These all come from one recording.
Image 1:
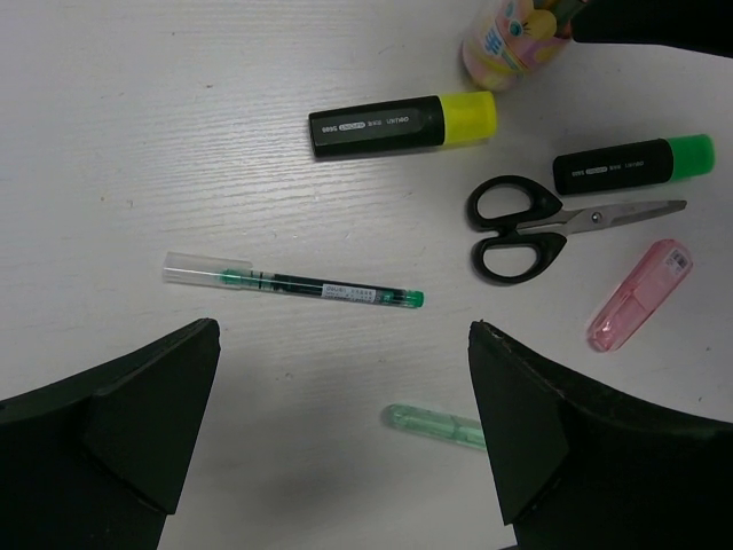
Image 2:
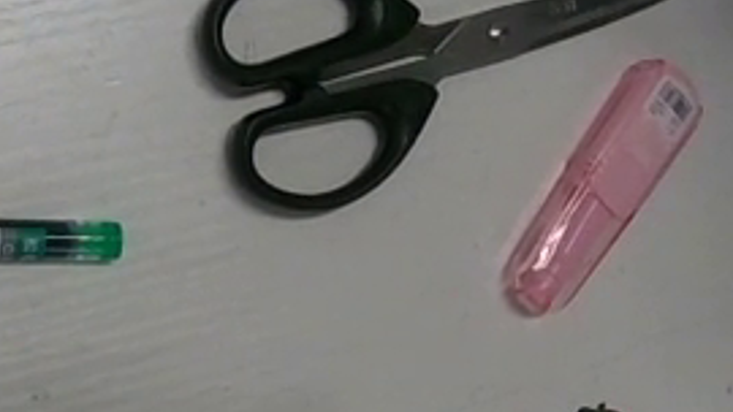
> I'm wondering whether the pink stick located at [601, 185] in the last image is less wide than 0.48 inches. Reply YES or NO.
NO.
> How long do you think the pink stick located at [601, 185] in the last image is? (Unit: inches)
Tip to tip, the pink stick located at [601, 185] in the last image measures about 3.4 inches.
